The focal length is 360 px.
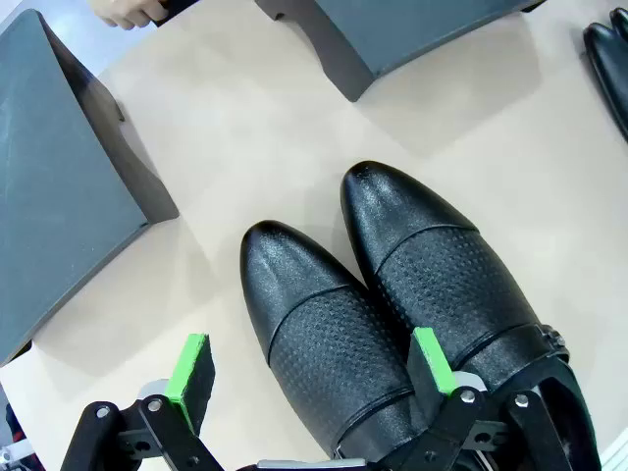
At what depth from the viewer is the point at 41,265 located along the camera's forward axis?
0.201 m

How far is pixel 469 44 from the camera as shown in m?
0.265

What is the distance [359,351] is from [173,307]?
0.156 m

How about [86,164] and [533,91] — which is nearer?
[86,164]

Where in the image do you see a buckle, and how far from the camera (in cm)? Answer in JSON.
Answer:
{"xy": [553, 345], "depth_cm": 15.5}

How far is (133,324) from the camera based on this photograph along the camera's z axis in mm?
262

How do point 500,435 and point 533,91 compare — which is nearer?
point 500,435

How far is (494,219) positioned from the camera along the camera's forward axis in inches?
9.66

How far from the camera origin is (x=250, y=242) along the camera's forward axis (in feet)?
0.741

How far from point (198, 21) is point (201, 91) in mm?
92

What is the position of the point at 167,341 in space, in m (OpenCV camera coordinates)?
(-0.115, 0.080, 0.258)

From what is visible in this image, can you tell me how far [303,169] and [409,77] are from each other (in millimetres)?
119

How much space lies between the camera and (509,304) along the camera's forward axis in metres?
0.178

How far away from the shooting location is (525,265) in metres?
0.238

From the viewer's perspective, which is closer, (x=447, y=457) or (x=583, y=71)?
(x=447, y=457)

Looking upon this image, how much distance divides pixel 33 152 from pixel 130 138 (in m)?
0.101

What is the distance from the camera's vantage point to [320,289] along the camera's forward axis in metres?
0.207

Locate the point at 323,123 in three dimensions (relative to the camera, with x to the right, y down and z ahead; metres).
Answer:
(0.008, -0.092, 0.268)
